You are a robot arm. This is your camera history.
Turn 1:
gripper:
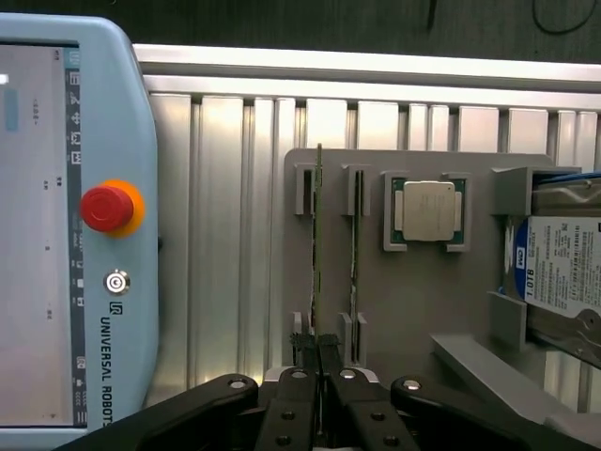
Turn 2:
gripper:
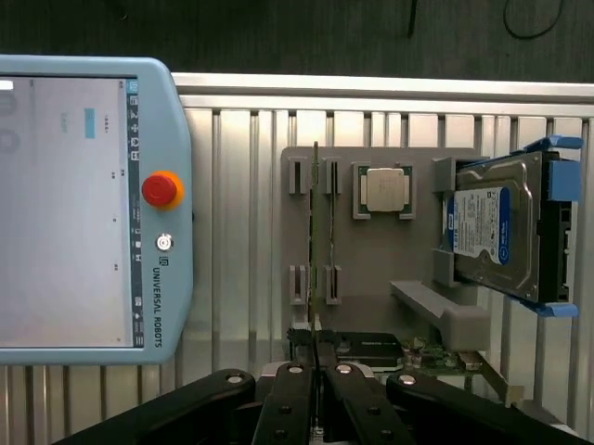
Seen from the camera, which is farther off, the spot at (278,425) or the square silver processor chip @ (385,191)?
square silver processor chip @ (385,191)

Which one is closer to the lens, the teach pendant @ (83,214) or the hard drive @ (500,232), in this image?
hard drive

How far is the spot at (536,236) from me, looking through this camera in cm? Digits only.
24.0

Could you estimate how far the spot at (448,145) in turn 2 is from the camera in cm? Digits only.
39.0

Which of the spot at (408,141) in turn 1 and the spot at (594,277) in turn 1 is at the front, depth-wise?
spot at (594,277) in turn 1

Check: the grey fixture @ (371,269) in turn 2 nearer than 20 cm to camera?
no

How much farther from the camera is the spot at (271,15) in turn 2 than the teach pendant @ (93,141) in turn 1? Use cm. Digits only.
98.1

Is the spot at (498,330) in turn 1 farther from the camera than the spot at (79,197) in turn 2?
no

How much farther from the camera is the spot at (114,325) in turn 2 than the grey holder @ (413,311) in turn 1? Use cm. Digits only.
7.5

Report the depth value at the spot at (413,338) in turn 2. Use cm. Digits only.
38.9

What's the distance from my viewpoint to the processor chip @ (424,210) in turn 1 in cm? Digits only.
26.8

